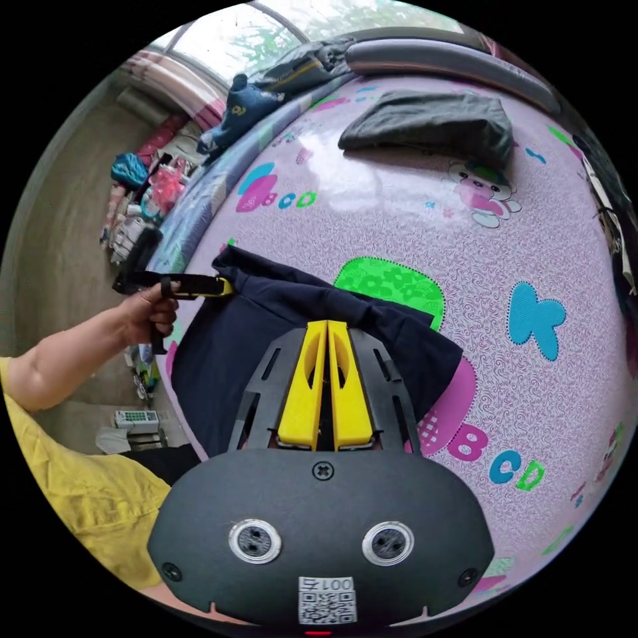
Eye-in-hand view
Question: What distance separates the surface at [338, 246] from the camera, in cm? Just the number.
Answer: 29.4

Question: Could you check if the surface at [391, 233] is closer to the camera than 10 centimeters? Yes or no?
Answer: no

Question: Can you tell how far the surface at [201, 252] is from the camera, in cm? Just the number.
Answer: 54.7

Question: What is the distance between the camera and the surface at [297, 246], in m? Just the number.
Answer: 0.337

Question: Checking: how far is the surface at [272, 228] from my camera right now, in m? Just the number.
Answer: 0.385

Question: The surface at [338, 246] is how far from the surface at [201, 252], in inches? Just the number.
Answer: 20.9

